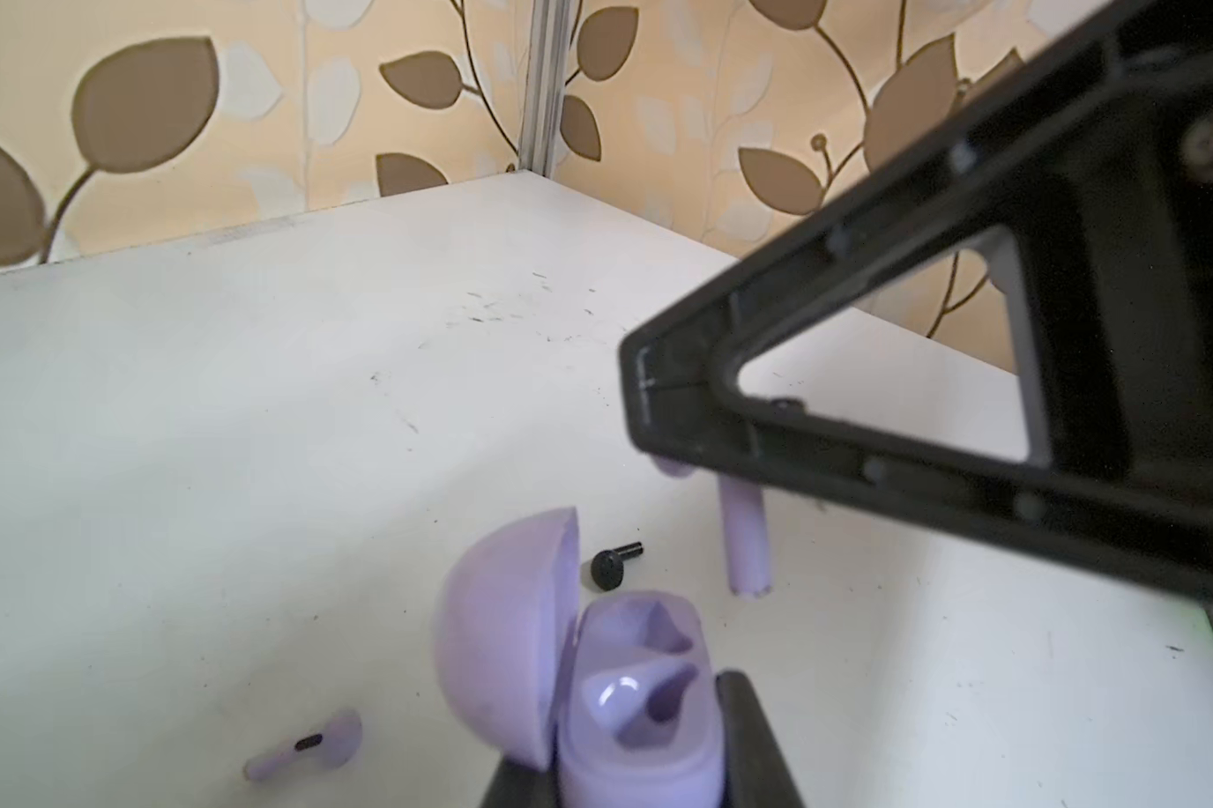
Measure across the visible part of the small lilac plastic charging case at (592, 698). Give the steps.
Physical span ≈ 2.9 cm
Edges: (505, 754), (701, 631)
Apparent span = sqrt((701 - 505)^2 + (754 - 631)^2) = 231 px
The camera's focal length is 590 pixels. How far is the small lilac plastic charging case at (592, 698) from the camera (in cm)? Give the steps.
Depth = focal length * physical span / apparent span = 590 * 2.9 / 231 = 7.4 cm
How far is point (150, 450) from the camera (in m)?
0.279
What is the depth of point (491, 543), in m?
0.084
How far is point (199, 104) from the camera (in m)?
0.450
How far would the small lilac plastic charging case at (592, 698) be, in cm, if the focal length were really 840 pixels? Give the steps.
Depth = focal length * physical span / apparent span = 840 * 2.9 / 231 = 10.5 cm
